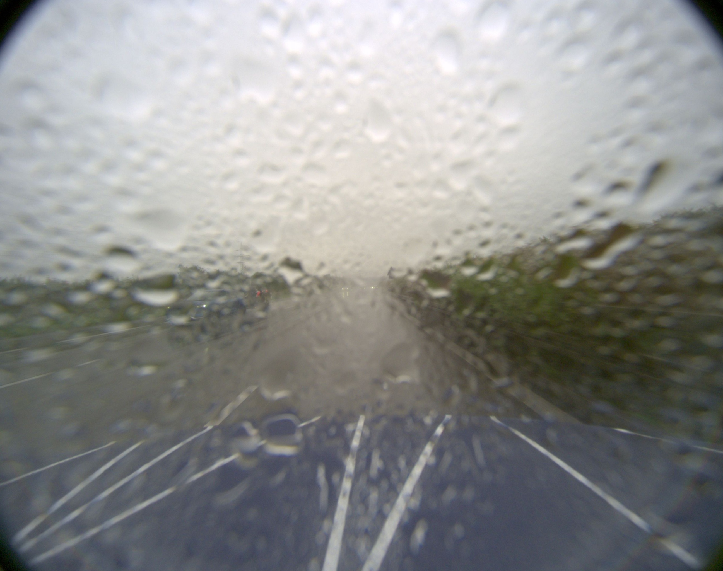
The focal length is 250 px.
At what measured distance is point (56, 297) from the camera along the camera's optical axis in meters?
15.7

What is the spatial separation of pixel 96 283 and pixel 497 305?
85.6 ft

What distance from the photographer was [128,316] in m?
17.2

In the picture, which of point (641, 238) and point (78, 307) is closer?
point (641, 238)

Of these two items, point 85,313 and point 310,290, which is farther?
point 310,290

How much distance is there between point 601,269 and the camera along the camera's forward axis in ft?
12.1

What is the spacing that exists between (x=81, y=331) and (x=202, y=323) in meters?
6.28

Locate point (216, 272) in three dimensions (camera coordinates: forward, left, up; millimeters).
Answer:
(34973, 20107, 2204)

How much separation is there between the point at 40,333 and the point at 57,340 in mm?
5073

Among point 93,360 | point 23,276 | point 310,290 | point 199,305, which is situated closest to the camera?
point 93,360

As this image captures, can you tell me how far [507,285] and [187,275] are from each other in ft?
104

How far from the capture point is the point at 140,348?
7.64 metres

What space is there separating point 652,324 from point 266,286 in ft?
163

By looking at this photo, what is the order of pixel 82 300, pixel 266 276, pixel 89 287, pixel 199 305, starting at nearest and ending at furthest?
pixel 199 305
pixel 82 300
pixel 89 287
pixel 266 276

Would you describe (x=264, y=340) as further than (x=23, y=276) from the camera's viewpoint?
No

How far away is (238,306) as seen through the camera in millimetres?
13765

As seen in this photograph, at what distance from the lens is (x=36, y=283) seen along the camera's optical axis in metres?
15.2

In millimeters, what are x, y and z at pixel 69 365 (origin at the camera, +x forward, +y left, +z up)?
(6099, 7044, -1849)

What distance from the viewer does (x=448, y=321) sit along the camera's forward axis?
8.51 m

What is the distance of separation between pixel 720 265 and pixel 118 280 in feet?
96.0

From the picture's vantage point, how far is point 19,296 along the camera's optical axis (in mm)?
13552

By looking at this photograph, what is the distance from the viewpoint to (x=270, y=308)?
58.9ft

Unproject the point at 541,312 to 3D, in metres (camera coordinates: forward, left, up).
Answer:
(3.84, -2.70, -0.37)
